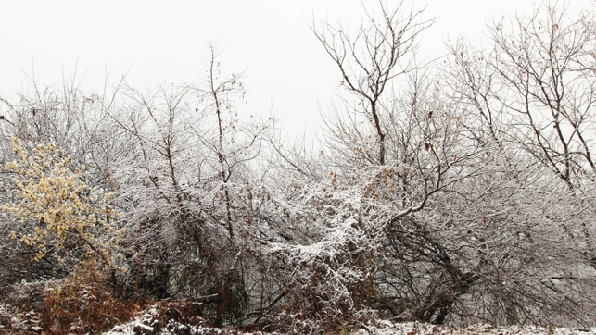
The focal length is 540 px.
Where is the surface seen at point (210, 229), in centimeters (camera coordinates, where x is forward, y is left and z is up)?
(860, 141, -101)

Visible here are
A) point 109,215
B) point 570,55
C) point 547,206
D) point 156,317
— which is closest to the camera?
point 156,317

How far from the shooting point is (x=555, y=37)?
40.6 ft

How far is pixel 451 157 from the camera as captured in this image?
9486 mm

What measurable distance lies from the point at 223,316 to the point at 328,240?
91.5 inches

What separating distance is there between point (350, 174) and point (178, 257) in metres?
3.28

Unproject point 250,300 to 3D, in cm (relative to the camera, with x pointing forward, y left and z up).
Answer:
(916, 82, -226)

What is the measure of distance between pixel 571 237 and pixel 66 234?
29.0ft

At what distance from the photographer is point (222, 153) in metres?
8.54

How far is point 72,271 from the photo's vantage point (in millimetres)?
8207

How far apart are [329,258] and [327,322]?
1.17 metres

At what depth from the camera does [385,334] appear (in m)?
7.57

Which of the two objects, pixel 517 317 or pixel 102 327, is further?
pixel 517 317

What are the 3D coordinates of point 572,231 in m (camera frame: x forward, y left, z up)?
(10.57, -5.00, -1.18)

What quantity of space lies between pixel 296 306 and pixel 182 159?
3.00 m

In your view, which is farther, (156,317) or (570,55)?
(570,55)

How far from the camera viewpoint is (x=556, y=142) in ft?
41.8

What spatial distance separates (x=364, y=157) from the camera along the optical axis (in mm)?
10282

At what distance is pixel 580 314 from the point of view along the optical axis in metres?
10.7

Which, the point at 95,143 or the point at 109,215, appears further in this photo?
the point at 95,143

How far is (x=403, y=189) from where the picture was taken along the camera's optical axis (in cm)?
961

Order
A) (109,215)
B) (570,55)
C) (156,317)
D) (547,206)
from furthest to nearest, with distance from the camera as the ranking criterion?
(570,55) → (547,206) → (109,215) → (156,317)

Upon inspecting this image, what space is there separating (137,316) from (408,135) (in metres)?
5.89
